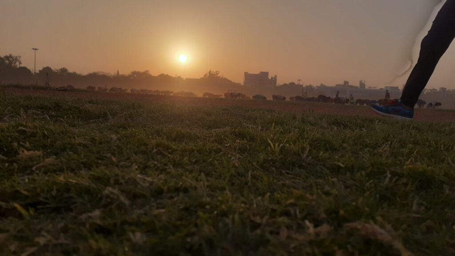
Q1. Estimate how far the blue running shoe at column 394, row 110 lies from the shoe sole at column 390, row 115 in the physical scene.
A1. 4.0 centimetres

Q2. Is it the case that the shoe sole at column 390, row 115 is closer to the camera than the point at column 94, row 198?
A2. no

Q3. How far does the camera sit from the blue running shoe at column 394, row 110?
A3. 236.9 centimetres

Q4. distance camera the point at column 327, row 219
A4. 187.0 centimetres

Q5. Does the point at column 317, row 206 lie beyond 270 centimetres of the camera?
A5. no

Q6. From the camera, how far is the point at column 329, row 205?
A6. 187.9 centimetres

